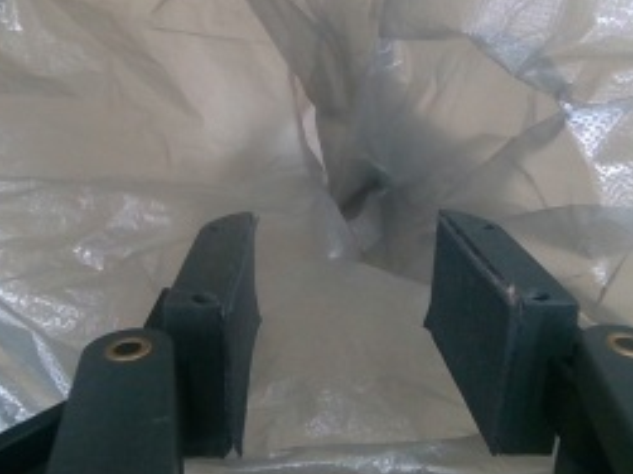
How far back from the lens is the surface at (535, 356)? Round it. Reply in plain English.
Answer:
Relative to the camera, the surface at (535, 356) sits at a depth of 8 cm.
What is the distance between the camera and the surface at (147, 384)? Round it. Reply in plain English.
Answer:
The surface at (147, 384) has a depth from the camera of 6 cm.
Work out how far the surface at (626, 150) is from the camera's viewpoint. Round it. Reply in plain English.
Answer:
Relative to the camera, the surface at (626, 150) sits at a depth of 19 cm.
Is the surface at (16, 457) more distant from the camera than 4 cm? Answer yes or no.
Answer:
yes
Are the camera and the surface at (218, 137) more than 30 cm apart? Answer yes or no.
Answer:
no
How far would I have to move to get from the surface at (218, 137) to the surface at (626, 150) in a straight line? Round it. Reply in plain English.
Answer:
The estimated distance from the surface at (626, 150) to the surface at (218, 137) is 15 cm.
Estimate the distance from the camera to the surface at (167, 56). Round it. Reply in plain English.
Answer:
The camera sees the surface at (167, 56) at a depth of 21 cm.
